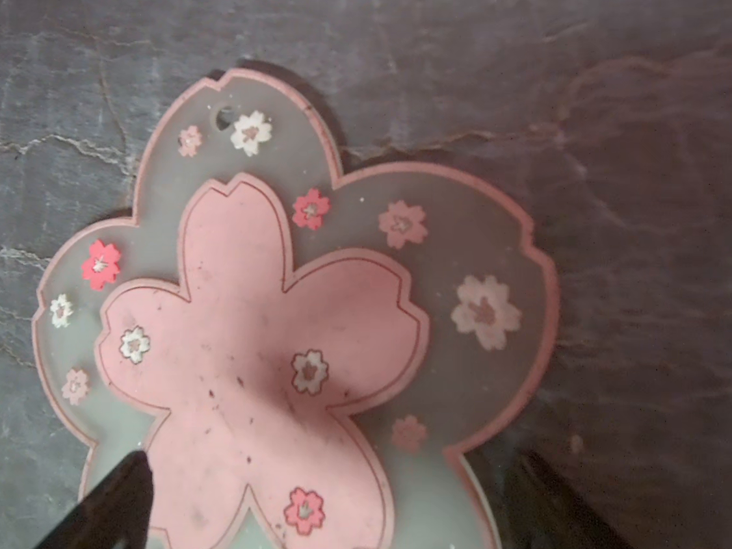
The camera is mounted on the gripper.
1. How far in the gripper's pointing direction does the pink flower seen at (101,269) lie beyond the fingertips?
0.06 m in the pointing direction.
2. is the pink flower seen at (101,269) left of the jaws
yes
